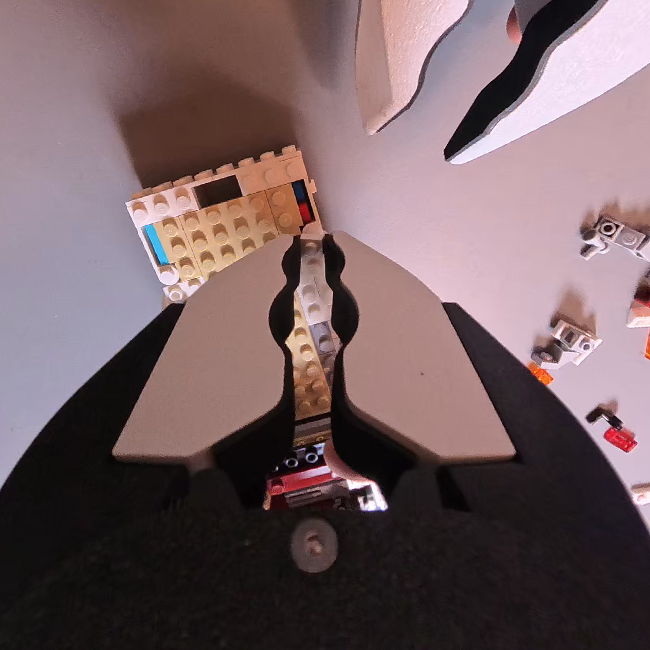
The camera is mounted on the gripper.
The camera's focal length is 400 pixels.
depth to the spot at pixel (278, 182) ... 13.5 cm.
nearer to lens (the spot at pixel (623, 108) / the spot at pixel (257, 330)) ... The spot at pixel (257, 330).
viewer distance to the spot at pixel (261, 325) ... 9.0 cm.
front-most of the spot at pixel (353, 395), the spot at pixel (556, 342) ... The spot at pixel (353, 395).
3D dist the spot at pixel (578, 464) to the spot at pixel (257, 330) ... 6.2 cm.
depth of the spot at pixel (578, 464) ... 6.8 cm.
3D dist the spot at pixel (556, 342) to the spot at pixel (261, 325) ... 16.5 cm.
